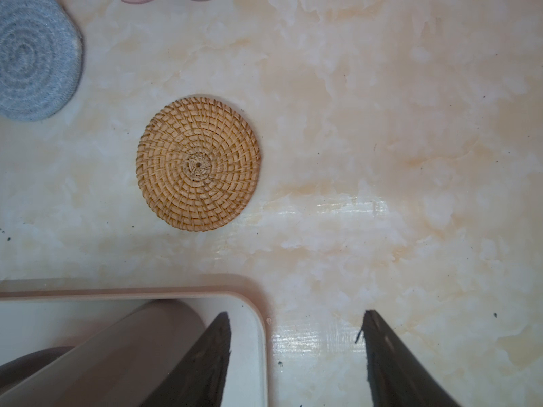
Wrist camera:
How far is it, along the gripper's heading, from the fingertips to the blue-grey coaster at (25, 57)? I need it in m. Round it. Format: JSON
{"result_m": 0.17}
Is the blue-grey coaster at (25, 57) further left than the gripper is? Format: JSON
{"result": true}
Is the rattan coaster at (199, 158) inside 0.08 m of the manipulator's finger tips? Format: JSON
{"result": false}
